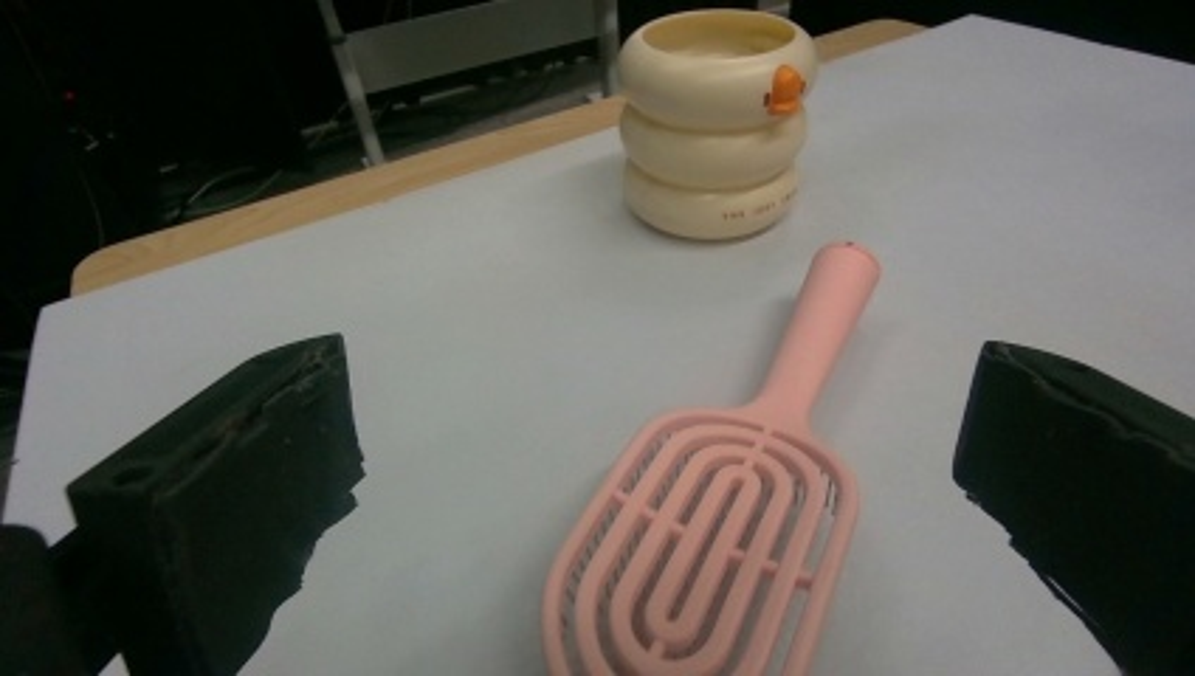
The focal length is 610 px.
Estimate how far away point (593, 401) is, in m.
0.267
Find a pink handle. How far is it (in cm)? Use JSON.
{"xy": [844, 268], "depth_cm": 26.8}
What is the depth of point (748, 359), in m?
0.280
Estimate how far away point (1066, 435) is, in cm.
7.3
